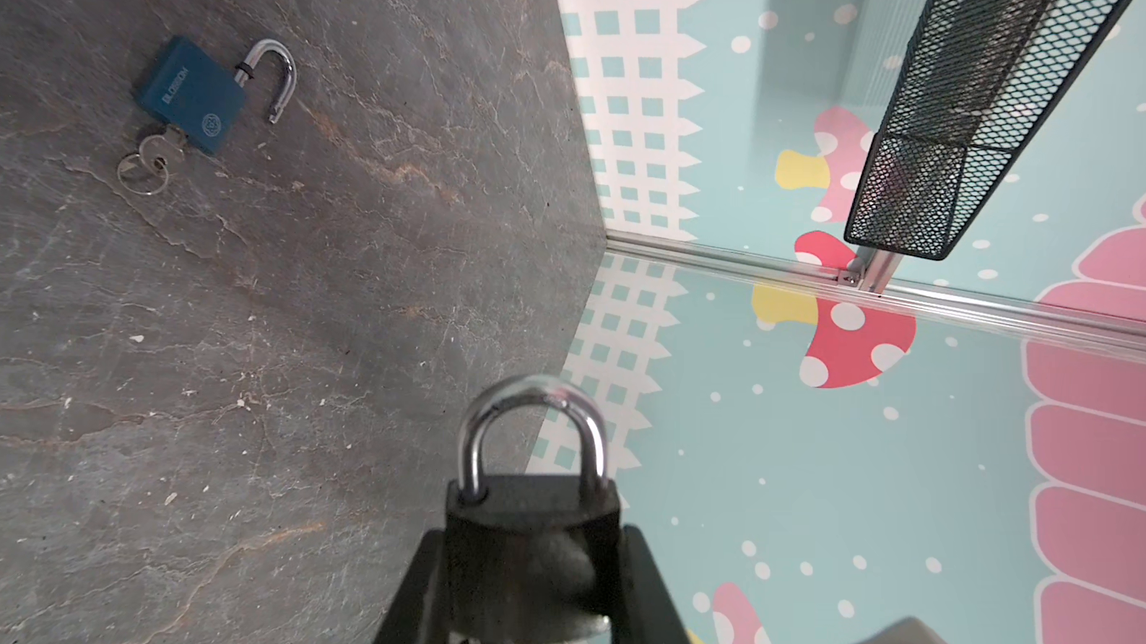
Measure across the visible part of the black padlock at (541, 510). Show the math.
Real size ~ 3.1 cm
Edges: (446, 510), (619, 510)
Size in the image = 619 - 446 = 173 px
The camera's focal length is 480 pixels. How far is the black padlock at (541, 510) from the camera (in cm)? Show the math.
Distance from the camera = focal length * real size / size in the image = 480 * 3.1 / 173 = 8.6 cm
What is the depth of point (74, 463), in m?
0.22
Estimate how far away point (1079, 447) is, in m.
0.62
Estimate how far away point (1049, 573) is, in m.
0.57
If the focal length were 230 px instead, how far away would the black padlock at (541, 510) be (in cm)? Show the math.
Distance from the camera = focal length * real size / size in the image = 230 * 3.1 / 173 = 4.1 cm
